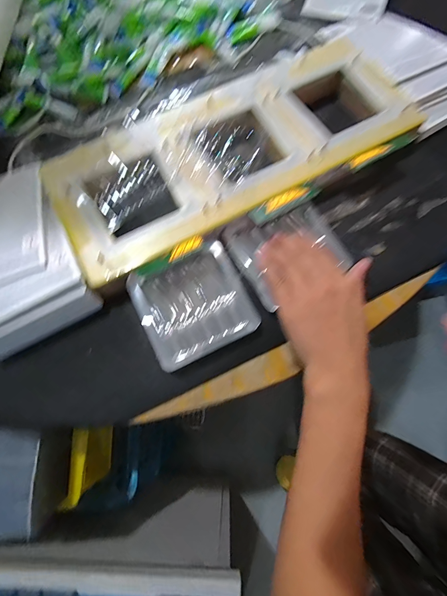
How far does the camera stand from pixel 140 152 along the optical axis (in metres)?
0.34

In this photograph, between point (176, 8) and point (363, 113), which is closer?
point (363, 113)

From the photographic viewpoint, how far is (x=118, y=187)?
0.33 metres

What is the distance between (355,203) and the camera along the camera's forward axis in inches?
14.14

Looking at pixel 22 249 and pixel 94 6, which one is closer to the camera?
pixel 22 249

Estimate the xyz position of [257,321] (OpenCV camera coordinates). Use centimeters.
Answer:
(3.4, 2.3, 29.6)

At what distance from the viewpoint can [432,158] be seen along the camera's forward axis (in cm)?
39.3

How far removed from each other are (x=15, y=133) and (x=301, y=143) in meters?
0.37

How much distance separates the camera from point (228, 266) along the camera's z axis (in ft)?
1.03

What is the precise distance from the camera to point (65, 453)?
0.44 metres

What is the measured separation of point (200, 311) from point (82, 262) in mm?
126

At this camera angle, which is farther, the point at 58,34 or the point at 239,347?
the point at 58,34

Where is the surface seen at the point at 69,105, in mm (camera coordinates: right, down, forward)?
(-206, -258, 399)

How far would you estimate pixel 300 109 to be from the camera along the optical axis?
354 millimetres

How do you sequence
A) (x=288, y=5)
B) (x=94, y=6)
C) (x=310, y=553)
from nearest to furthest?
(x=310, y=553)
(x=94, y=6)
(x=288, y=5)

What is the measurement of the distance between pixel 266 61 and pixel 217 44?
0.07 meters

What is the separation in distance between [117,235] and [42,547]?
0.50 metres

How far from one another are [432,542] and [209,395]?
18.96 inches

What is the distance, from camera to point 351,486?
24.1 cm

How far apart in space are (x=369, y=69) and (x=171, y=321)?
400 mm

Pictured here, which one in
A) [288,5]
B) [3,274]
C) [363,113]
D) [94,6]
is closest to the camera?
[3,274]

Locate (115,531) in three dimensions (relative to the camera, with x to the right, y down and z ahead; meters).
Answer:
(-0.196, 0.423, 0.550)

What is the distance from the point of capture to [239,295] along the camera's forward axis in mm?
309
